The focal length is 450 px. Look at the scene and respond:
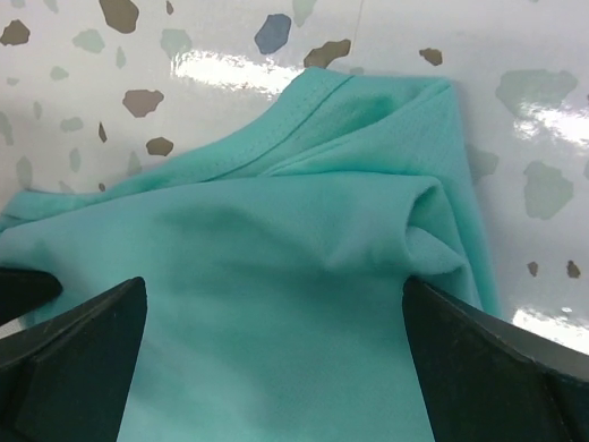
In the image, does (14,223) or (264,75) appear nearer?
(264,75)

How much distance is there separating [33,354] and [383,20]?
14.3cm

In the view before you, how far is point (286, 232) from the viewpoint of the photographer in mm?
177

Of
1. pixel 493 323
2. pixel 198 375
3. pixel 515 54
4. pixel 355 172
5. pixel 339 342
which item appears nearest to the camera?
pixel 493 323

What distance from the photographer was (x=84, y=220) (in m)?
0.21

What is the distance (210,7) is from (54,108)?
9.3cm

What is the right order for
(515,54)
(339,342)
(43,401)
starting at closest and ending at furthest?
(43,401) → (515,54) → (339,342)

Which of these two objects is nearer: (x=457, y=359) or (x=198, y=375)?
(x=457, y=359)

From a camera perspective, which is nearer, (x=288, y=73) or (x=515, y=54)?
(x=515, y=54)

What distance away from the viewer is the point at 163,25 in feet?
0.59

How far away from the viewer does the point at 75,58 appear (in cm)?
19.8

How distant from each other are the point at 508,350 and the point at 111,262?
0.18 meters

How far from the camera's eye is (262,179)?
178mm

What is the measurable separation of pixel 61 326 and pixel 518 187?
143mm

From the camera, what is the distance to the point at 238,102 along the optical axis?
0.583 feet

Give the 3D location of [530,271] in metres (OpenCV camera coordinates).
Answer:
(0.082, 0.018, 0.156)

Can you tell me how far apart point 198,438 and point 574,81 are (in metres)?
0.22

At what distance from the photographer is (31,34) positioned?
20.4 cm

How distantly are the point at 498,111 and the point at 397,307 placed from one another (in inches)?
3.08

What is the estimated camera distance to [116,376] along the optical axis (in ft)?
0.39

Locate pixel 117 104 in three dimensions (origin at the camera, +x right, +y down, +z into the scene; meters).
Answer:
(-0.079, -0.052, 0.196)

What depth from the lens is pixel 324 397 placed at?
19.3 cm

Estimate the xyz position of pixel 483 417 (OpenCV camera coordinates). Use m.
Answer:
(0.039, 0.041, 0.092)
